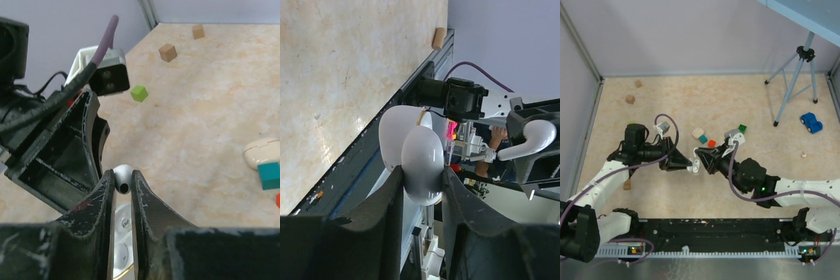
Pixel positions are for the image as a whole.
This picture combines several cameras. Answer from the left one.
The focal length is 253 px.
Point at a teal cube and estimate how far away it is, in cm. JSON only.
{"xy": [270, 175], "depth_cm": 32.0}
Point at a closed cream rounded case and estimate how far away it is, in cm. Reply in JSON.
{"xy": [266, 152], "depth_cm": 34.5}
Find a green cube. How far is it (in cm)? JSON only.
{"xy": [138, 93], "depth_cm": 55.3}
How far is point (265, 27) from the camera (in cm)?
57.0
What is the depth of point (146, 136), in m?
0.490
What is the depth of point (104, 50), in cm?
19.3
